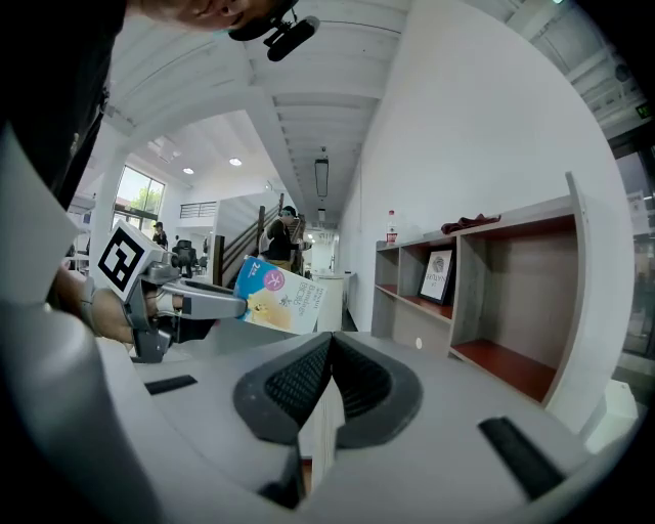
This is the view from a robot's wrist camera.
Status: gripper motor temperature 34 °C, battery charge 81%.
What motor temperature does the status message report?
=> 34 °C
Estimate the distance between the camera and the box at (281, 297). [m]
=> Maybe 0.21 m.
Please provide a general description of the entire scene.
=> The image is a wide-angle view of a bright, white-walled interior, with gripper jaws in the foreground. On the left, another gripper bearing a black-and-white marker is near a blue and white item with a picture of a yellow animal. A shelving unit stands against the wall on the right, and people and a staircase are visible in the background.
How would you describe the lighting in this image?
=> The interior is brightly lit, with daylight entering through a window and additional light from ceiling fixtures.
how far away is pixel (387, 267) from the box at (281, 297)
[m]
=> I get 0.84 m.
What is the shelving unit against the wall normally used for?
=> It is normally used for storing and displaying items.
